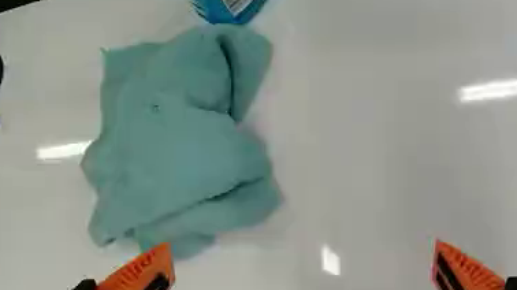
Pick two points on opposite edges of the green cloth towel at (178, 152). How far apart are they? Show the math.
Real span ≈ 21.2 cm
Opposite edges: (172, 39), (185, 256)
Apparent span = √((185 − 172)² + (256 − 39)²) = 217 px
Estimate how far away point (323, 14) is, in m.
0.347
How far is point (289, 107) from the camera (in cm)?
33.6
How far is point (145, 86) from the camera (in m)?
0.303
